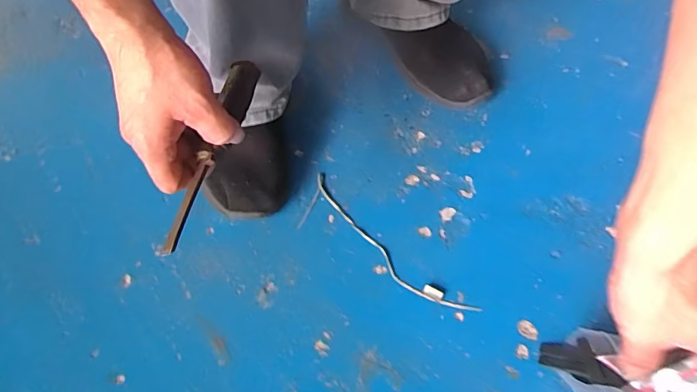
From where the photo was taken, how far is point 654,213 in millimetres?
285

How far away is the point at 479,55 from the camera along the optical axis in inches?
24.20

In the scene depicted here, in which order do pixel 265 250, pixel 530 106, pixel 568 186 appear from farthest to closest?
pixel 530 106 → pixel 568 186 → pixel 265 250

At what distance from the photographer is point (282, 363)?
43.6 centimetres

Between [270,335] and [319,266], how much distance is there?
0.082 metres

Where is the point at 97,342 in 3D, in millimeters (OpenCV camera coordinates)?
(-235, 136, 436)

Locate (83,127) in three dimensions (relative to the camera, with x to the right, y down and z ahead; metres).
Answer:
(-0.336, -0.087, 0.575)

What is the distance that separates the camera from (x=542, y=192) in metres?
0.545

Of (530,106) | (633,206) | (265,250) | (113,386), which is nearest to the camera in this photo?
(633,206)

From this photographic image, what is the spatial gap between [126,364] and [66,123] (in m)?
0.332

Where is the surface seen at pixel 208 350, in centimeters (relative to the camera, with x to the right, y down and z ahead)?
(-13.0, 14.2, 43.8)

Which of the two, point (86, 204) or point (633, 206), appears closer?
point (633, 206)

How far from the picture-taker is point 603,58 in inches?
26.48

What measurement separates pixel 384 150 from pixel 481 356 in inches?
9.70

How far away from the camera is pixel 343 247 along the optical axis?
0.498 metres

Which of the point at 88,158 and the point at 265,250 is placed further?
the point at 88,158

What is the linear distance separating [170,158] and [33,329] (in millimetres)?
246

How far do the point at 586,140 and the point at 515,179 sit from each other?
0.370ft

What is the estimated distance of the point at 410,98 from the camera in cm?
61.7

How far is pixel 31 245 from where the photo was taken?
1.588 ft

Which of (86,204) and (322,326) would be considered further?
(86,204)

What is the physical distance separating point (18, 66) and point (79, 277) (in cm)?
37.3

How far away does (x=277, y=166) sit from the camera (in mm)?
510
